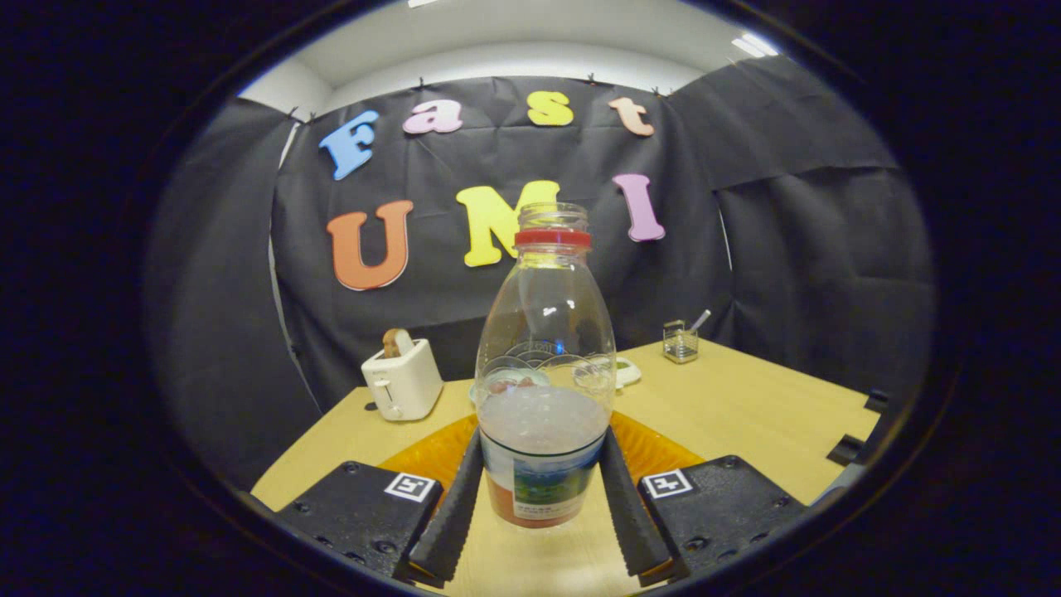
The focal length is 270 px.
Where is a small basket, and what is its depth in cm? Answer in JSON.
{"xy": [680, 338], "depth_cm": 65.0}
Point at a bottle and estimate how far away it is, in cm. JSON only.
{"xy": [543, 390], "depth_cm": 9.4}
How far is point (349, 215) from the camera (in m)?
0.70
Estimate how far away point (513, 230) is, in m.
0.82
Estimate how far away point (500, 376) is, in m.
0.10
